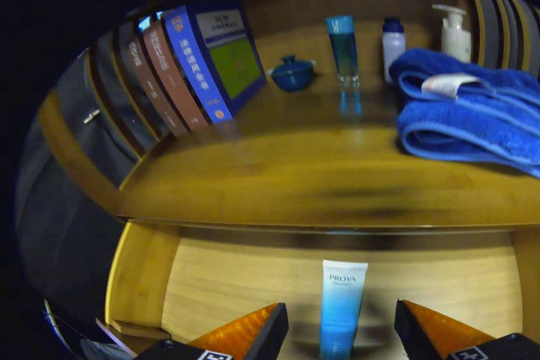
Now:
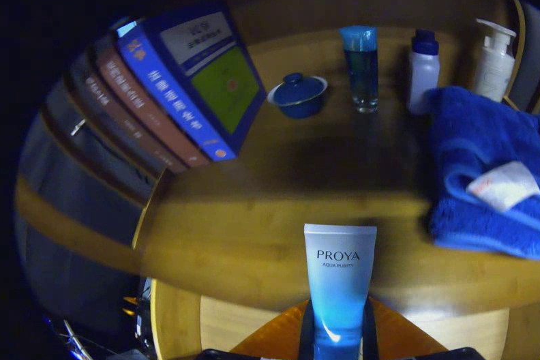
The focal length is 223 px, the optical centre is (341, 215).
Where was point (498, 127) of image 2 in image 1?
[450, 63]
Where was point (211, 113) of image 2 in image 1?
[219, 79]
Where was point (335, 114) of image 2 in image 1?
[323, 91]
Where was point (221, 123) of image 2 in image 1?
[225, 88]
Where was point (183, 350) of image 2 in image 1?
[138, 316]
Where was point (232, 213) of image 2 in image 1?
[219, 151]
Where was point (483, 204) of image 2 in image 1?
[439, 96]
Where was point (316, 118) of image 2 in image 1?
[306, 92]
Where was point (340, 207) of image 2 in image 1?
[317, 136]
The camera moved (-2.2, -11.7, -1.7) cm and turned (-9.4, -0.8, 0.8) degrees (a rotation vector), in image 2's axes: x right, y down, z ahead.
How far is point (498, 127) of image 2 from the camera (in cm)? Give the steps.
In image 1: (450, 63)
Lens distortion: too large to triangulate
Estimated depth ≈ 13.8 cm
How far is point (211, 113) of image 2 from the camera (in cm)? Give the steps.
In image 1: (219, 79)
Lens distortion: too large to triangulate
Estimated depth ≈ 20.2 cm
